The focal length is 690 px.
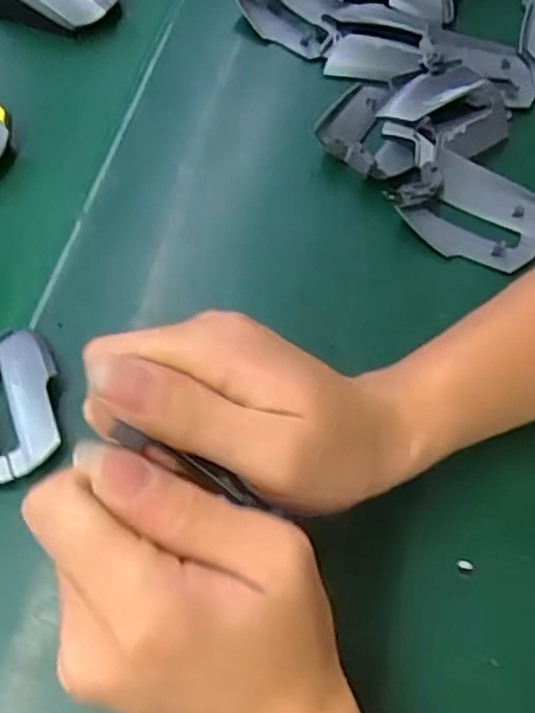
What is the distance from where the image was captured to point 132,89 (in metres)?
0.48

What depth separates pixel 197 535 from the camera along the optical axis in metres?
0.19

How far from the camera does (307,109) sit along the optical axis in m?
0.44

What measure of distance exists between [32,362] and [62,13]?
26.8cm

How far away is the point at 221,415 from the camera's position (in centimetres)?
21.1

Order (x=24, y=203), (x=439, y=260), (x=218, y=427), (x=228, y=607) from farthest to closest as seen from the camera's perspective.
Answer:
(x=24, y=203)
(x=439, y=260)
(x=218, y=427)
(x=228, y=607)

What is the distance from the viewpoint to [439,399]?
0.851ft

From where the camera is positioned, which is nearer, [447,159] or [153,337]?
[153,337]

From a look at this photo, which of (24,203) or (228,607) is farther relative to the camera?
(24,203)

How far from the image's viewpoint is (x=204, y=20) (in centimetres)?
47.4

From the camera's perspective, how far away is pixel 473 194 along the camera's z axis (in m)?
0.40

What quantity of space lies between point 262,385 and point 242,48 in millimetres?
329

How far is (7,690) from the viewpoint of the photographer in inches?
10.75

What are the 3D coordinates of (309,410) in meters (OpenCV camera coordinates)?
(0.013, 0.017, 0.216)

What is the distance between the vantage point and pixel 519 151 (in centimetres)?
43.2

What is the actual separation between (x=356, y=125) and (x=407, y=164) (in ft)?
0.13

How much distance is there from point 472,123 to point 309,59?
0.392 feet

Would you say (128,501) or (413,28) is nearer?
(128,501)

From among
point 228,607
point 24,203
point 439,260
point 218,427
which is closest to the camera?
point 228,607

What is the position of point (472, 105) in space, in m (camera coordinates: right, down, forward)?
(0.127, -0.155, 0.431)

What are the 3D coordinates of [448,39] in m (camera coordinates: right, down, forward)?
(0.119, -0.207, 0.459)

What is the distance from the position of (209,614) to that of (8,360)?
0.20m

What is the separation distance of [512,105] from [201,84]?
199mm
